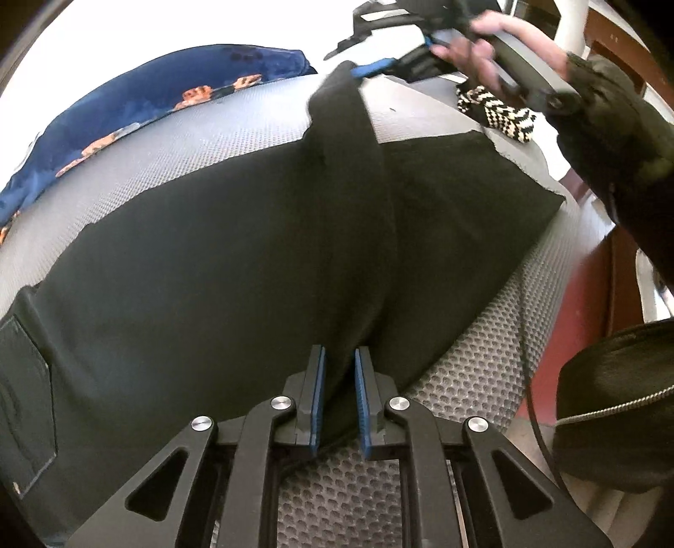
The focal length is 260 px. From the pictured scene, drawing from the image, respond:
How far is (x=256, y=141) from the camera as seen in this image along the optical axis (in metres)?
0.257

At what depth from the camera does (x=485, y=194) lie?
0.227 metres

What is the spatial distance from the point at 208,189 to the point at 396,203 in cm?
15.6

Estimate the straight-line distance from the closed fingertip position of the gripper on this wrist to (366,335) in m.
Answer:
0.017

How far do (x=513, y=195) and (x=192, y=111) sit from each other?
483 millimetres

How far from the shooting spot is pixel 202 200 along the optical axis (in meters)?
0.181

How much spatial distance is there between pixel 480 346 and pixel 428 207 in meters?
0.115

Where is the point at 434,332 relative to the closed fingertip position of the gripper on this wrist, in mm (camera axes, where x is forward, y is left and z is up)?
(11, -56, 6)

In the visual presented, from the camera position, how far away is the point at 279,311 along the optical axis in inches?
5.47

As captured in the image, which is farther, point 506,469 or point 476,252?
point 476,252

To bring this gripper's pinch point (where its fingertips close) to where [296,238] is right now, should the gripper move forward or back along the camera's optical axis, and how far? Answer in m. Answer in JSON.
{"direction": "forward", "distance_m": 0.037}

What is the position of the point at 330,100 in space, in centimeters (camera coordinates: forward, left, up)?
(18.5, 0.6, 15.7)

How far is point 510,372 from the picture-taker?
0.136 meters

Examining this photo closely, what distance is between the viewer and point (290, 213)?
7.09 inches

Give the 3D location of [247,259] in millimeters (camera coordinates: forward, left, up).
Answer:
(155, 56, 15)

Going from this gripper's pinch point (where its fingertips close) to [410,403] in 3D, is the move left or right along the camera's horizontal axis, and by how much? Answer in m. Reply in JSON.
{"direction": "right", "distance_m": 0.024}

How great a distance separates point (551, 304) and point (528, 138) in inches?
25.37

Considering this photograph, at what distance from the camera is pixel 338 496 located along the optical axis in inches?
3.56

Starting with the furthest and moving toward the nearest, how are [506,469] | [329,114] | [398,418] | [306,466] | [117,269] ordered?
[329,114], [117,269], [306,466], [398,418], [506,469]

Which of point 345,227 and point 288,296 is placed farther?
point 345,227

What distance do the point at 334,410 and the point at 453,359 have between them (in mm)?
79

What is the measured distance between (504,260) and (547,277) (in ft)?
0.206

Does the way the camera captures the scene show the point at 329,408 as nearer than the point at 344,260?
Yes

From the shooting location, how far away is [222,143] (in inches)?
9.94

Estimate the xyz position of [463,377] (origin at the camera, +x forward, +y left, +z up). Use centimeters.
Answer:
(13.5, -7.5, -5.6)

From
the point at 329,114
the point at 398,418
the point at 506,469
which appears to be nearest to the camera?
the point at 506,469

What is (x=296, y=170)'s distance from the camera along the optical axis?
0.686 feet
